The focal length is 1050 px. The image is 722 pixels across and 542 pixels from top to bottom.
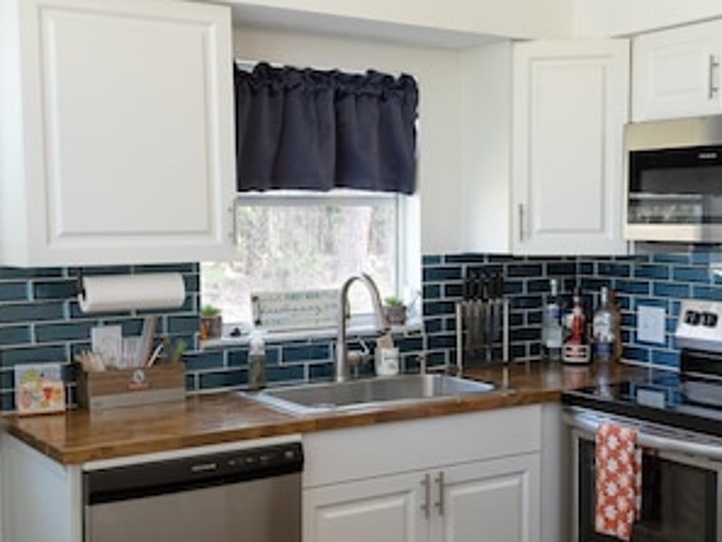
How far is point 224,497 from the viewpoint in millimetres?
2742

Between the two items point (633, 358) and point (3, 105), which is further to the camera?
point (633, 358)

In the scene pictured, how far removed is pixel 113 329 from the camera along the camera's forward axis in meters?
3.21

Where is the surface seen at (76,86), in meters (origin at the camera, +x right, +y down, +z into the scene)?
(-0.75, -0.49, 2.84)

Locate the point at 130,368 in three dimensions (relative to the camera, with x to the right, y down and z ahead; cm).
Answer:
(-68, 29, 314)

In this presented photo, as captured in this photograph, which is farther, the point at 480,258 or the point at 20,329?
the point at 480,258

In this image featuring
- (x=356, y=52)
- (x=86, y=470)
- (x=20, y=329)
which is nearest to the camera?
(x=86, y=470)

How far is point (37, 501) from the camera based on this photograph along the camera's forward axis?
2839 mm

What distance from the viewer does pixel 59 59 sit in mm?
2824

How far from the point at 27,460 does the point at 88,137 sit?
89 centimetres

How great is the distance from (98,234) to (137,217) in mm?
115

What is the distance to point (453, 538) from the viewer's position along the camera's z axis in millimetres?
3184

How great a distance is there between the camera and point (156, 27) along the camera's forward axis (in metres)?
2.95

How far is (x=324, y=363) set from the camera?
3.62 metres

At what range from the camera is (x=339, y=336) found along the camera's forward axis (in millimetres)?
3530

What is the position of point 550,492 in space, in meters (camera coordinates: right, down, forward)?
(0.62, 0.72, 3.37)

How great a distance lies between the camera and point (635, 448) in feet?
9.95

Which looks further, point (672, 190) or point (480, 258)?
point (480, 258)

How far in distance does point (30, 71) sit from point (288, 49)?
39.2 inches

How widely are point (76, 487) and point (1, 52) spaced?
1206 mm

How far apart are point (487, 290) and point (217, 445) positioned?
5.00 feet

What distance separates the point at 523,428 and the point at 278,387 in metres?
0.82

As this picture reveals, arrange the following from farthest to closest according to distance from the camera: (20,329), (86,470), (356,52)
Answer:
1. (356,52)
2. (20,329)
3. (86,470)
